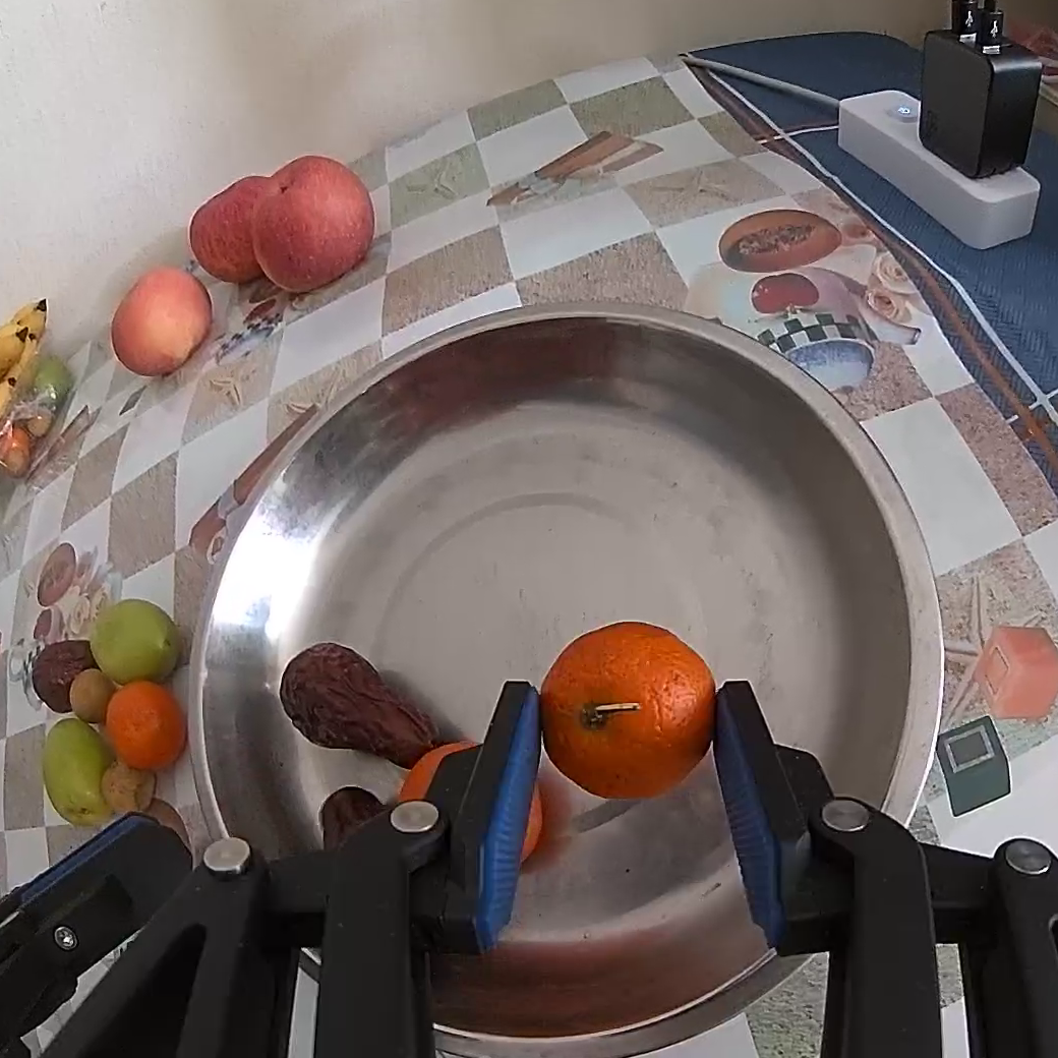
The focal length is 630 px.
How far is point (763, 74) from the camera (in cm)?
33.2
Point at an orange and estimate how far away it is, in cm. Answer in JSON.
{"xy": [625, 701], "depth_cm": 11.2}
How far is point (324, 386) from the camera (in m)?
0.260
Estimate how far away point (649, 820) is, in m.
0.163
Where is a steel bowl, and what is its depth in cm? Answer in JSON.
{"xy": [529, 480], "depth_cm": 21.9}
